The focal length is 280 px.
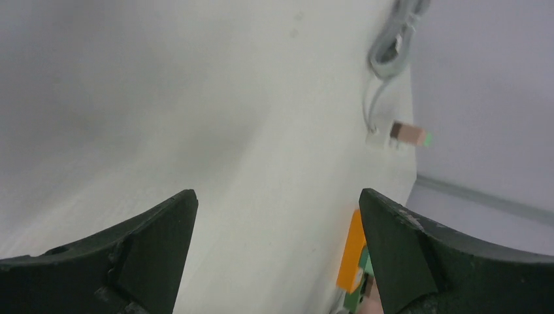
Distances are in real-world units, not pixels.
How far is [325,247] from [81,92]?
0.395m

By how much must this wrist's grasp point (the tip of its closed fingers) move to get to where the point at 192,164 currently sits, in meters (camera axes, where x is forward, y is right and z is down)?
(0.051, -0.061, -0.014)

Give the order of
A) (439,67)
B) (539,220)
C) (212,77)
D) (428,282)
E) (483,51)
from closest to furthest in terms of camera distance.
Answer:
1. (428,282)
2. (212,77)
3. (483,51)
4. (439,67)
5. (539,220)

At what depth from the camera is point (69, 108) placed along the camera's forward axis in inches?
5.24

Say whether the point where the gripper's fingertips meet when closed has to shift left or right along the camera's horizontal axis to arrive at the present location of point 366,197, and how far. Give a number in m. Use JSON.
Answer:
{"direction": "right", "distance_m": 0.043}

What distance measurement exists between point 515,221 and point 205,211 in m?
0.951

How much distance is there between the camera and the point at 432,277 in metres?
0.078

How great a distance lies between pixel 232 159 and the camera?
23.0 cm

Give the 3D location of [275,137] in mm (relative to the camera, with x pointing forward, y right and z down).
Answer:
(268, -6, -20)

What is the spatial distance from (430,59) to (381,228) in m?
0.523

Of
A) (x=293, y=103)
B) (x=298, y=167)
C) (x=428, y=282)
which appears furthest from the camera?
(x=298, y=167)

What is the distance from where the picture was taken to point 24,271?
5.0 centimetres

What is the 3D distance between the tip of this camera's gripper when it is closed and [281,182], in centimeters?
14.7

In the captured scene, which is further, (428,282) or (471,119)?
(471,119)

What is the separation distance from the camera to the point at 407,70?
0.557 meters

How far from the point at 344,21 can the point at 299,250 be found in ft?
0.934

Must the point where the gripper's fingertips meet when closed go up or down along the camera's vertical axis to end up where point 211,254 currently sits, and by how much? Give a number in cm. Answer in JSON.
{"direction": "down", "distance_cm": 6.5}

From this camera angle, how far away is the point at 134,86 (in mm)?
154

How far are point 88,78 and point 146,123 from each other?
37 mm

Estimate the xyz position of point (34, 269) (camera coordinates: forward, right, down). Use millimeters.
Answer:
(51, -45, 20)

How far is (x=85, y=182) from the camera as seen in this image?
0.484ft

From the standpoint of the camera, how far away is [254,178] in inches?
10.22

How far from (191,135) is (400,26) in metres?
0.344

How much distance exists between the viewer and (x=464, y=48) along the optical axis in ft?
1.564

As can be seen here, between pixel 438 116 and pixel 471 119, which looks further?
pixel 438 116

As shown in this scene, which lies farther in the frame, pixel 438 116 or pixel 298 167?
pixel 438 116

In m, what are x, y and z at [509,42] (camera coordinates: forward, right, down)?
(0.433, 0.353, -0.179)
